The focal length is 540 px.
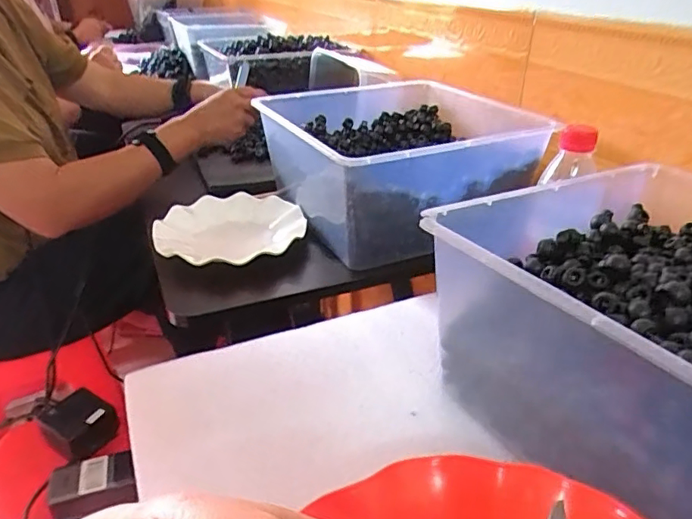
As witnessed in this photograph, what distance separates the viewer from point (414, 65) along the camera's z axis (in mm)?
1077

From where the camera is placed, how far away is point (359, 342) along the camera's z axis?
490 millimetres

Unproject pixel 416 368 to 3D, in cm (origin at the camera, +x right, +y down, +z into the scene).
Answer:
(6.0, 9.3, 45.7)

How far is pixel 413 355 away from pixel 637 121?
1.234 ft

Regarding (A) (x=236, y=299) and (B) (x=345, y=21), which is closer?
(A) (x=236, y=299)

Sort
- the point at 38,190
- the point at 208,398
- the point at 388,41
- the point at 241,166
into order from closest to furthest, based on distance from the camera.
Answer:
1. the point at 208,398
2. the point at 38,190
3. the point at 241,166
4. the point at 388,41

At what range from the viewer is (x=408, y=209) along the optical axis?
60.5 centimetres

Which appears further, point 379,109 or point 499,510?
point 379,109

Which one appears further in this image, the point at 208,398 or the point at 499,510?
the point at 208,398

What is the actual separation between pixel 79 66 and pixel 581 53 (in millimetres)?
918

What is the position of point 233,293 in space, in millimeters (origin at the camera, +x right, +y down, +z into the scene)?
(-122, 37, 583)

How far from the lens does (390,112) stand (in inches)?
31.65

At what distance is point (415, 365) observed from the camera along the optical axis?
0.462 m

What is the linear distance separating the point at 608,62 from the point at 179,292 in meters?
0.546

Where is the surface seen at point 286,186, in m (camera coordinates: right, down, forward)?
(-0.085, -0.104, 0.768)

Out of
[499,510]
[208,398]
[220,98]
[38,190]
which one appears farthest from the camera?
[220,98]

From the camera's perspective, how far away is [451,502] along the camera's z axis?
311mm

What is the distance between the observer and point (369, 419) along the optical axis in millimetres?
411

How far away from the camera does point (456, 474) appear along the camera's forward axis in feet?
1.004

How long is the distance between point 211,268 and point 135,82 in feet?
2.010

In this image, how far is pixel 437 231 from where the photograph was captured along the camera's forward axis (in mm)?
365

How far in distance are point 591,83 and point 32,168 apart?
27.63 inches

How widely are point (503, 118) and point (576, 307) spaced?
52.1 cm
